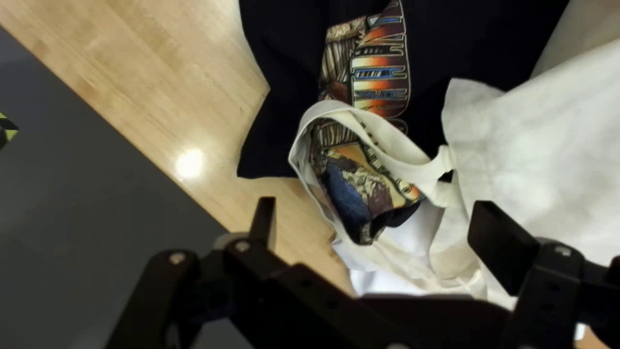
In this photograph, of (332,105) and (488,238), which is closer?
(488,238)

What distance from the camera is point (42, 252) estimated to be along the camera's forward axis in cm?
155.4

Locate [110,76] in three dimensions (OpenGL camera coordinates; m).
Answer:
(-0.217, 0.106, -0.386)

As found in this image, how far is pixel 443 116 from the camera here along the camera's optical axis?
289 mm

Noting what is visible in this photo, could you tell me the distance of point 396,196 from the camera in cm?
28.5

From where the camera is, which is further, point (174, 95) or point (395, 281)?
point (395, 281)

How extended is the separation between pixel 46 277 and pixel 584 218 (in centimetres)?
197.4

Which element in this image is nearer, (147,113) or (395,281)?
(147,113)

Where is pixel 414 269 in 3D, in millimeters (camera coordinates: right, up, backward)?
(129, -117, -440)

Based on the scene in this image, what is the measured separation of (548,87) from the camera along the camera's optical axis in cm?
24.6

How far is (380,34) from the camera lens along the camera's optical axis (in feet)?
1.00

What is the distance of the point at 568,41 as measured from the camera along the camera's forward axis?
0.994 feet

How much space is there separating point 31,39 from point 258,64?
0.786ft

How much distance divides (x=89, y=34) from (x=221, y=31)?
0.448 feet

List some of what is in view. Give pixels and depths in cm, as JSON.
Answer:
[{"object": "black shirt", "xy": [290, 62], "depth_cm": 35.2}]

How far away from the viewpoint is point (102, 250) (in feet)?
5.09

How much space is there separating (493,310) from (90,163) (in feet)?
5.25

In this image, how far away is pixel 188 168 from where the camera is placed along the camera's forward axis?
0.43 meters
